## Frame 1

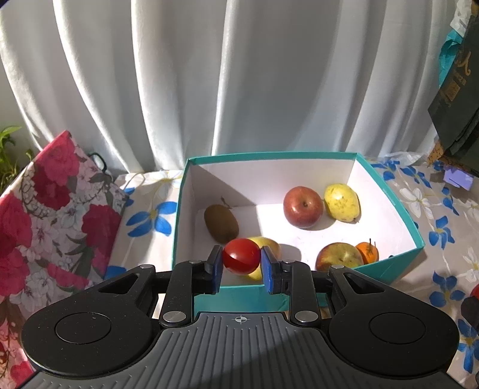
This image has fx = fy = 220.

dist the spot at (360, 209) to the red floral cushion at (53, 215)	19 inches
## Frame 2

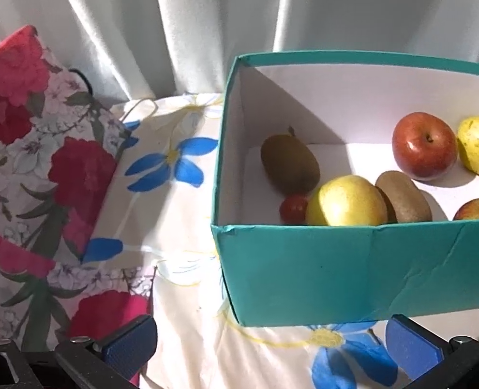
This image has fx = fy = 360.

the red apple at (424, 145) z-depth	12 inches
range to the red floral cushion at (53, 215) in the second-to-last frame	10 inches
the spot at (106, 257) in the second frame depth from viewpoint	12 inches
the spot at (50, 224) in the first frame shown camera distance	9 inches
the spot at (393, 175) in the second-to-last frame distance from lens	18 inches
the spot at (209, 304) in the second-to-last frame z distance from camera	8 inches
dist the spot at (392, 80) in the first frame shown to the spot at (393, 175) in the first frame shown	9 inches
